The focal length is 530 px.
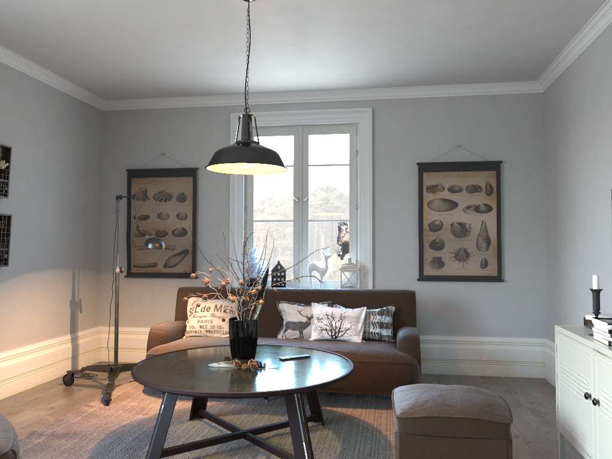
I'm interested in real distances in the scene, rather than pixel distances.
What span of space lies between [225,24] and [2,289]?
2.70 meters

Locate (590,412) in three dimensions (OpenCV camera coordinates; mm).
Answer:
(1316, 864, 2454)

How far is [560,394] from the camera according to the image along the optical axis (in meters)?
2.88

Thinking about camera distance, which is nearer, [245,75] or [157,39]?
[157,39]

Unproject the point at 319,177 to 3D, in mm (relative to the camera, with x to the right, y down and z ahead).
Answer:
(135, -491, 5331)

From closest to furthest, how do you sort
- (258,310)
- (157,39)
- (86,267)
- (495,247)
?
1. (258,310)
2. (157,39)
3. (495,247)
4. (86,267)

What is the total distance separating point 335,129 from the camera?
532cm

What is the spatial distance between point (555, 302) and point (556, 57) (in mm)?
2078

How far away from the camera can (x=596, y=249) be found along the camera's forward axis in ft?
12.2

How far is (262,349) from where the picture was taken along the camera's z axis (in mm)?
3630

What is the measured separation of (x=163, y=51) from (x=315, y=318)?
8.07 ft

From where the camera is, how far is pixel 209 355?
3.44 meters

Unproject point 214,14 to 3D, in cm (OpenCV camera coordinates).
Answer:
(-61, -141, 352)

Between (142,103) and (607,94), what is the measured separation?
4273 mm

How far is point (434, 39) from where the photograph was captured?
395 cm

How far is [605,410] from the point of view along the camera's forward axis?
2.26 m

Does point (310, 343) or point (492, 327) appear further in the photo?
point (492, 327)

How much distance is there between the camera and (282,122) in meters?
5.35

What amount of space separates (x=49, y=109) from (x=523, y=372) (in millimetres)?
4939

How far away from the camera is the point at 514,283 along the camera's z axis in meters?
4.95

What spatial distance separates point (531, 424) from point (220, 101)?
13.2 feet

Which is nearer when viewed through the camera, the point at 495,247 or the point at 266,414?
the point at 266,414

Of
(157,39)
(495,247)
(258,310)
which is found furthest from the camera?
(495,247)
